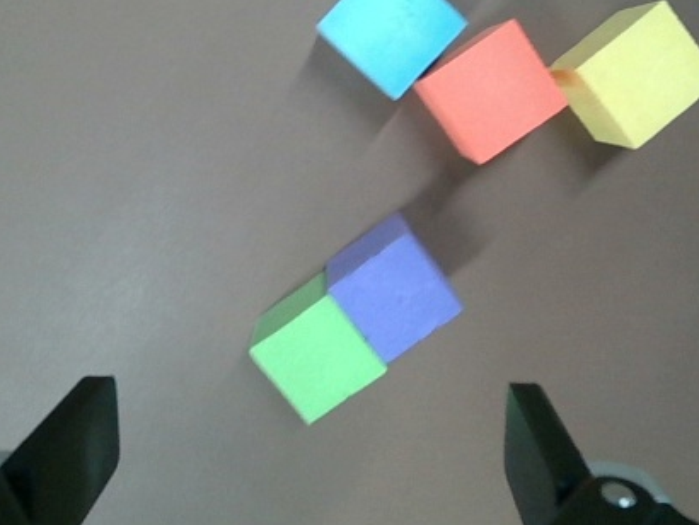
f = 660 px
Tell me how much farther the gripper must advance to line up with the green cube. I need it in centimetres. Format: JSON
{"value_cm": 22}
